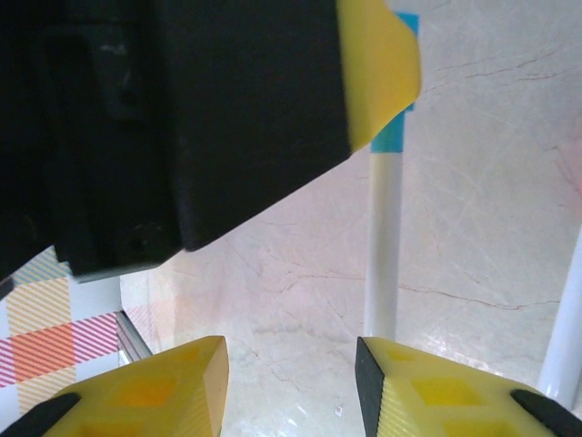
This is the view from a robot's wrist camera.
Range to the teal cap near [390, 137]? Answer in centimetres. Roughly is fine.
It's roughly 9 cm from the lens.
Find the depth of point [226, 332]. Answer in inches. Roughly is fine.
I'd say 13 in.
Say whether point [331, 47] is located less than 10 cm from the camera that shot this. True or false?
true
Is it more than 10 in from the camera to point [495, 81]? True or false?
false
